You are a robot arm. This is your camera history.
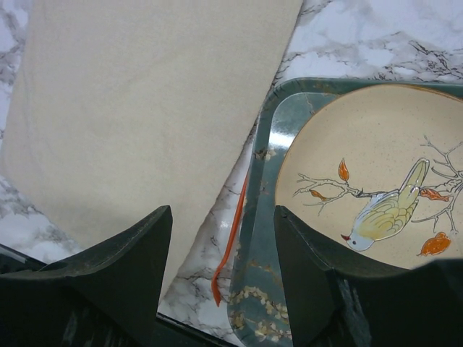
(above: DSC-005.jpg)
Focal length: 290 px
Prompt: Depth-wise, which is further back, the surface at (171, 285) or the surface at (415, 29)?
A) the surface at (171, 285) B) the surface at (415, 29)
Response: A

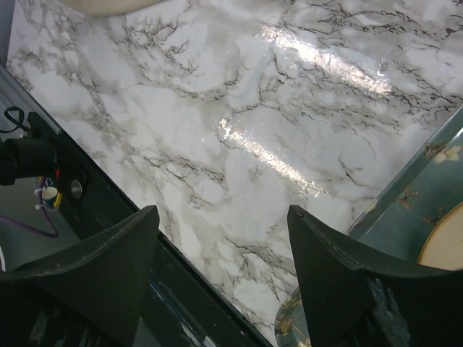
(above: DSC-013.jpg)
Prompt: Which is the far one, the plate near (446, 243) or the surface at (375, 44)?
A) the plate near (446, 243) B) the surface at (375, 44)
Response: B

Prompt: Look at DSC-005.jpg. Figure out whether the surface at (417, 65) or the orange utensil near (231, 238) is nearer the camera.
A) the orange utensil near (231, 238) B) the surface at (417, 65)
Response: B

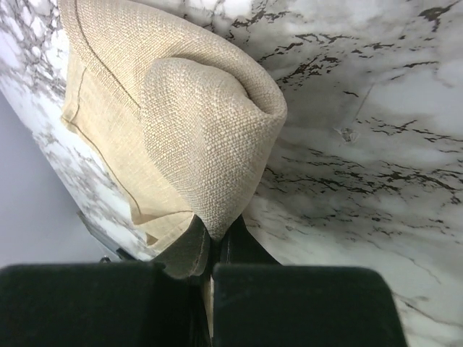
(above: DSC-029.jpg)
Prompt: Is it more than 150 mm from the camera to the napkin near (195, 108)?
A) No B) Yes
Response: A

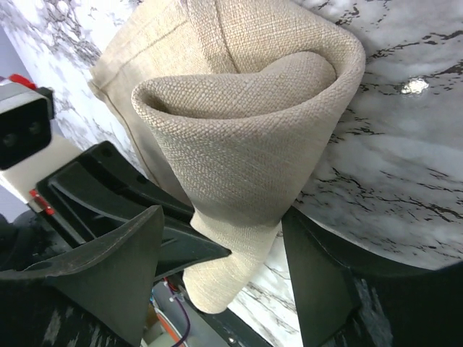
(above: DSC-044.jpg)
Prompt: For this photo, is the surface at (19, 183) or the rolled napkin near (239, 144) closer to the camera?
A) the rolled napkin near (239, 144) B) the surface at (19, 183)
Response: A

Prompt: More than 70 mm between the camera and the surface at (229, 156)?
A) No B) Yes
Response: B

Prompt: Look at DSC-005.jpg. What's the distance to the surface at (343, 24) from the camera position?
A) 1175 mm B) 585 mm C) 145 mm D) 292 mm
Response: D

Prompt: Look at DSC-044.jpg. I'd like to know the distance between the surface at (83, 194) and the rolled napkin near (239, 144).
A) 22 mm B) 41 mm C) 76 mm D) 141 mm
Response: D

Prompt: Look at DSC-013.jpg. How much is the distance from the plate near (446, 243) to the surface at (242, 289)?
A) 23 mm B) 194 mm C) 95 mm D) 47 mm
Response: B

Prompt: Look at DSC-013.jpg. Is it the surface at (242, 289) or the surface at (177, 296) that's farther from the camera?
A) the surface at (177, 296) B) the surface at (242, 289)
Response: A

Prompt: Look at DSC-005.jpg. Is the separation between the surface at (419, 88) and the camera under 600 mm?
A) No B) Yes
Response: B

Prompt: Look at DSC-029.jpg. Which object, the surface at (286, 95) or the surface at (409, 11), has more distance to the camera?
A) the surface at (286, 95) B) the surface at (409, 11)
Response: A

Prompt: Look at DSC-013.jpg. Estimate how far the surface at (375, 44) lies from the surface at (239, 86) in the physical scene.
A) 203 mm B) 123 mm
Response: B

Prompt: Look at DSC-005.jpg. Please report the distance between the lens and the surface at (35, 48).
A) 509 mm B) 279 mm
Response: A

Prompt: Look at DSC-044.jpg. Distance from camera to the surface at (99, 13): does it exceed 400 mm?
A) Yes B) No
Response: B

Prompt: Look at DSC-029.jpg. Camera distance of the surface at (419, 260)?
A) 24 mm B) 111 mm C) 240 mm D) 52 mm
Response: B

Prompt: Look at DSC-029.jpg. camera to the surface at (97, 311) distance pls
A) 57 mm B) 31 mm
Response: B

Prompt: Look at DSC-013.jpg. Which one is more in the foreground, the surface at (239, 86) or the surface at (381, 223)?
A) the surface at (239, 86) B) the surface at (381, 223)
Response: B

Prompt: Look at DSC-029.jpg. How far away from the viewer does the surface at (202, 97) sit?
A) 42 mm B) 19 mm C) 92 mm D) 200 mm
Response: C

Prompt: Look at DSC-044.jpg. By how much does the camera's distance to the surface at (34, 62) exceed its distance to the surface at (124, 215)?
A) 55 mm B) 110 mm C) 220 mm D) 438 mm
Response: C

